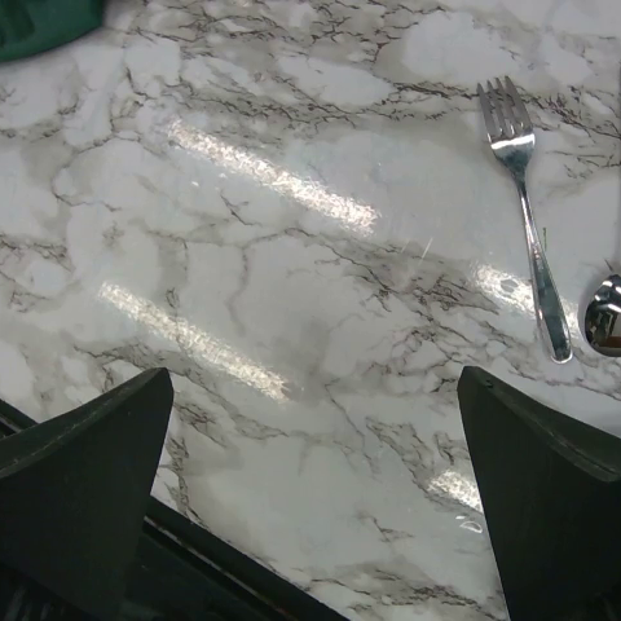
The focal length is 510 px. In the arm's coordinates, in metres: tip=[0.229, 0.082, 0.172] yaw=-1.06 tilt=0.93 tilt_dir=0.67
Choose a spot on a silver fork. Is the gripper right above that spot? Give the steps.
Silver fork: at (509, 128)
Going straight down, the gripper lands at: (376, 357)
Gap right in the picture ~ 0.078 m
Gap up in the picture ~ 0.129 m
Picture right, in the arm's axes = (cos(yaw), sin(yaw)) = (cos(-1.06), sin(-1.06)) = (0.489, -0.872)
Picture up, in the arm's axes = (-sin(yaw), cos(yaw)) = (0.872, 0.489)
Move = gap right * picture right + gap up * picture up = 0.078 * (0.489, -0.872) + 0.129 * (0.872, 0.489) = (0.151, -0.005) m
New position = tip + move = (0.229, 0.082) + (0.151, -0.005) = (0.380, 0.077) m
Length of the move = sqrt(0.151**2 + (-0.005)**2) = 0.151 m
Lined up (within 0.02 m)? 0.151 >= 0.02, so no
